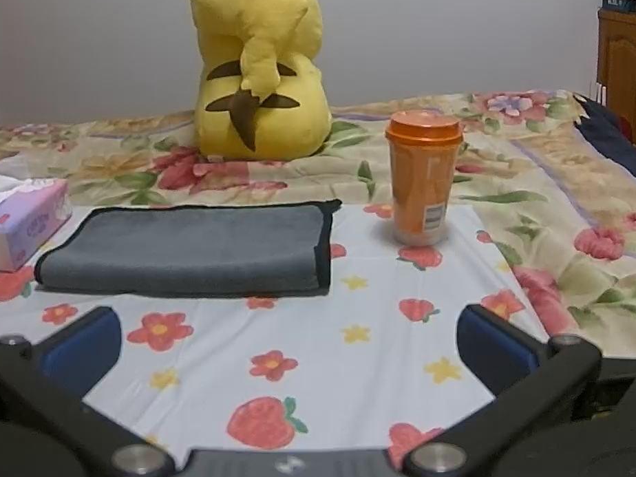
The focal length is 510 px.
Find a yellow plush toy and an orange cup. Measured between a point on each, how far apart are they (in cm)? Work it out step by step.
Yellow plush toy: pixel (256, 9), depth ≈ 76.5 cm
Orange cup: pixel (425, 140), depth ≈ 49.1 cm
Difference across the image ≈ 30.0 cm
Depth difference = 76.5 - 49.1 = 27.4 cm
Total distance = √(difference across the image² + depth difference²) = √(30.0² + 27.4²) = 40.6 cm
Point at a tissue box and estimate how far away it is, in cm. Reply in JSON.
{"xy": [0, 239], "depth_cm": 49.7}
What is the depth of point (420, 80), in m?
1.837
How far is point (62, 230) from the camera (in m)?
0.613
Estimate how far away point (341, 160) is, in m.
0.834
